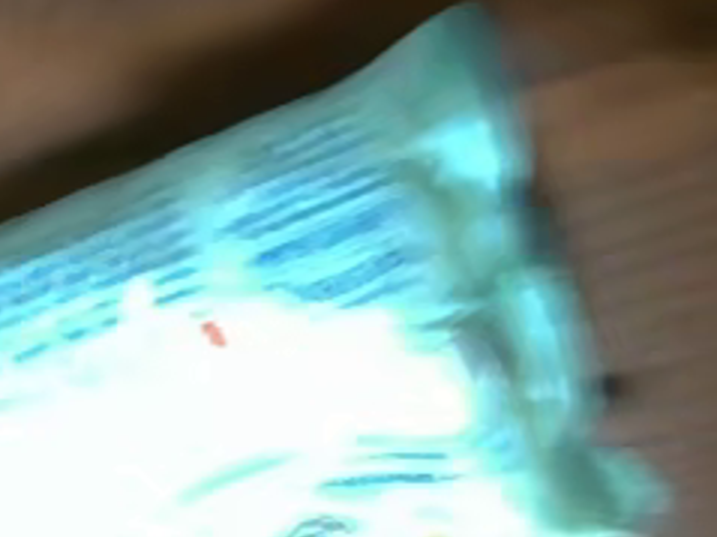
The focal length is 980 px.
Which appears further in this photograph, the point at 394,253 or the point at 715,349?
the point at 715,349

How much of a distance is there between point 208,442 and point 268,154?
0.041 meters

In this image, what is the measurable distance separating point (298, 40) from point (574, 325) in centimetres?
6.3

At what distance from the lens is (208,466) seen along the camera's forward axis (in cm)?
13.9

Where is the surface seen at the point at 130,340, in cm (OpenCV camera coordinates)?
(-3.1, 1.0, 13.1)

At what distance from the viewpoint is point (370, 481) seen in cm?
14.0

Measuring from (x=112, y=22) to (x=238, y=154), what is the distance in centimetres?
3.4

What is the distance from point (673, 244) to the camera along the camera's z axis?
0.509ft

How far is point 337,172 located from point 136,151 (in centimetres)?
4.1

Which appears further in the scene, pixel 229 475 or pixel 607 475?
pixel 607 475

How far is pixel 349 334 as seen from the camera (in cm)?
13.0

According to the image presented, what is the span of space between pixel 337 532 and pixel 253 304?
0.039 meters

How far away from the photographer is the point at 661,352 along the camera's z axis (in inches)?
6.33

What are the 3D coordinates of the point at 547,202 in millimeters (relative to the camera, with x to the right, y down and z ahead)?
(29, -10, 153)

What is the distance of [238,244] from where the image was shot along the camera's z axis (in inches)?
5.03

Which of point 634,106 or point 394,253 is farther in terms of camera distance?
point 634,106

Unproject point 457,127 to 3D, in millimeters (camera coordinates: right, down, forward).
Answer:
(13, -19, 129)

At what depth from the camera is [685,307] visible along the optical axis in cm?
15.8

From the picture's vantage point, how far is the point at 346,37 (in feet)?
0.478

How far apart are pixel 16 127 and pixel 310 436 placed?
67 millimetres

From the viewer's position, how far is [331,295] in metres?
0.128
